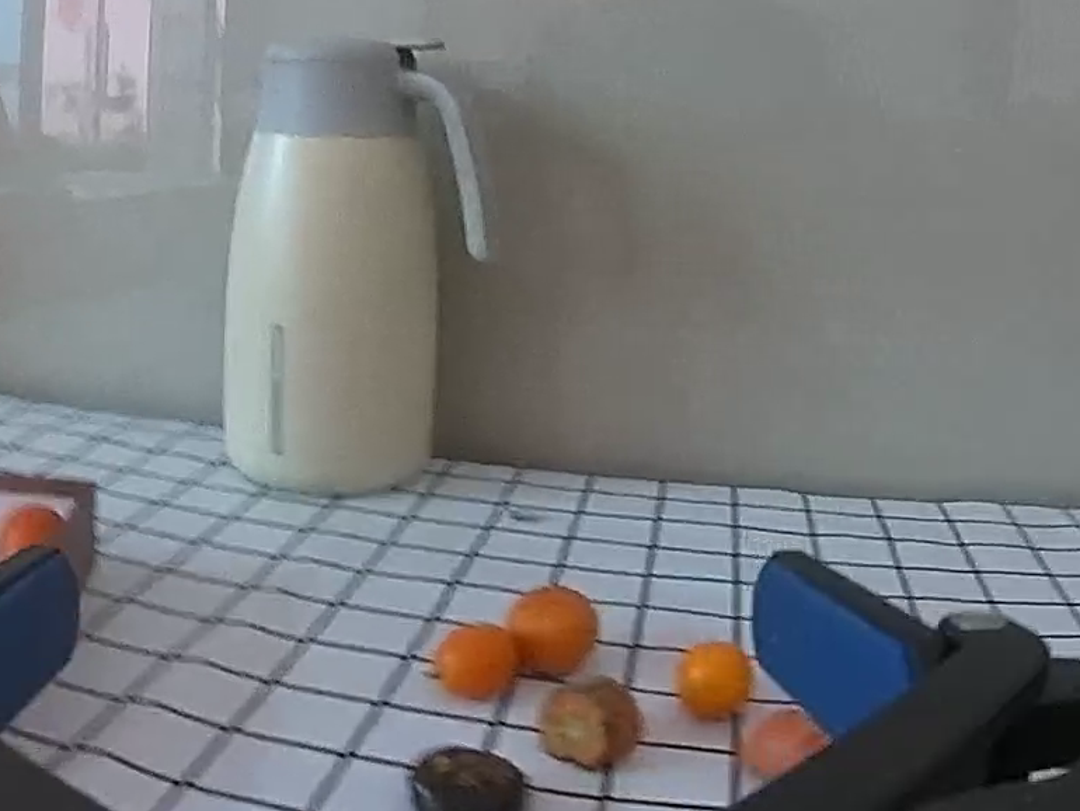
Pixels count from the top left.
In reality, the cream jug is 5.2 in wide.
At its longest, the cream jug measures roughly 10.8 in.
The box at (x=75, y=500) and the checked tablecloth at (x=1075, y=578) sit about 21.7 in from each other.
The Euclidean distance from the dark fruit at (x=470, y=790) to the cream jug at (x=328, y=277) measures 13.9 in.
The cream jug sits 24.2 in from the camera.
